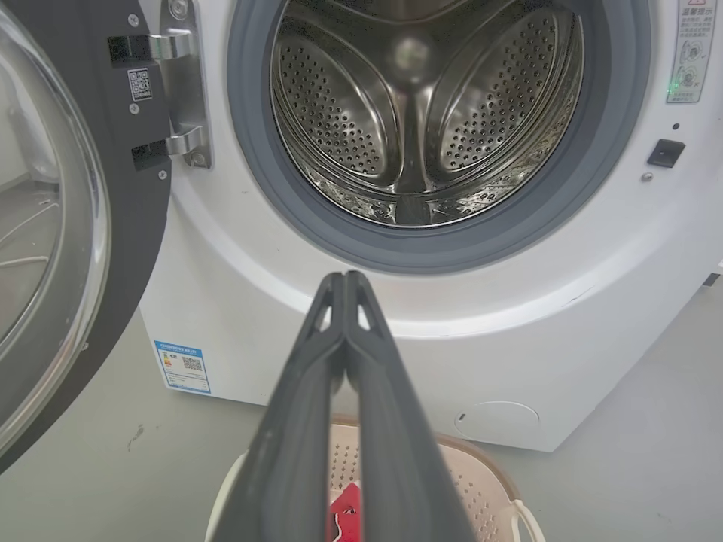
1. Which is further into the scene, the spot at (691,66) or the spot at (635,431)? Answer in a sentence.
As for the spot at (691,66) and the spot at (635,431), the farther away is the spot at (635,431).
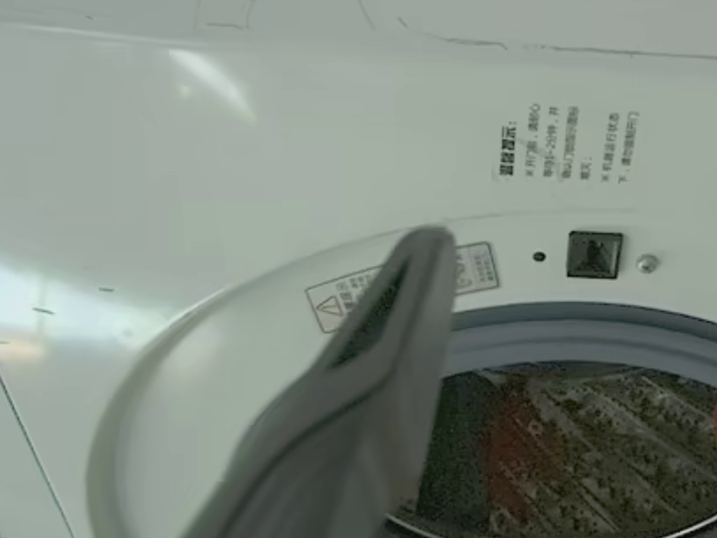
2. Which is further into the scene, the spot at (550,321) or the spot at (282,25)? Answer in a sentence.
As for the spot at (550,321) and the spot at (282,25), the farther away is the spot at (550,321).
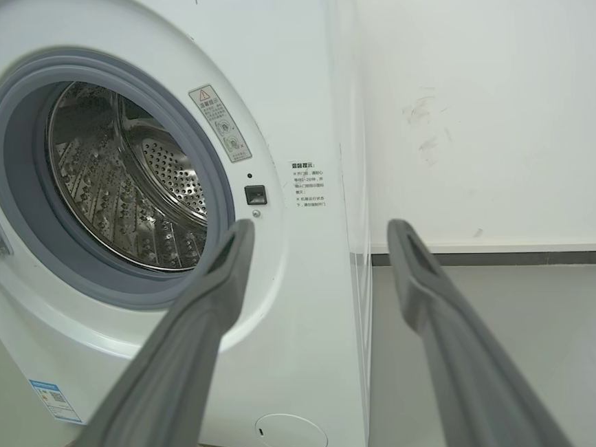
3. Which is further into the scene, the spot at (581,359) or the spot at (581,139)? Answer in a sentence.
As for the spot at (581,359) and the spot at (581,139), the farther away is the spot at (581,139).
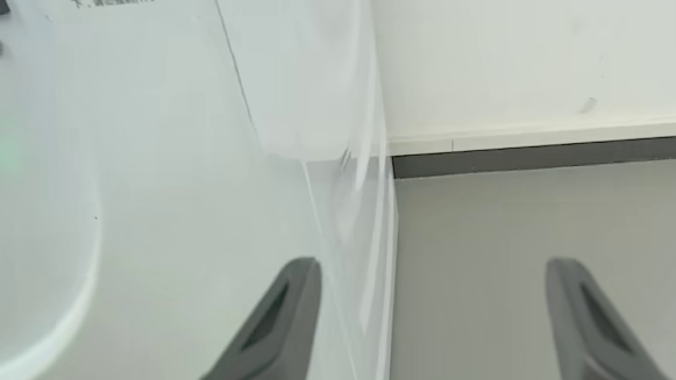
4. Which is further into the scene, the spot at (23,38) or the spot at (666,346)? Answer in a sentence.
As for the spot at (23,38) and the spot at (666,346), the farther away is the spot at (666,346).
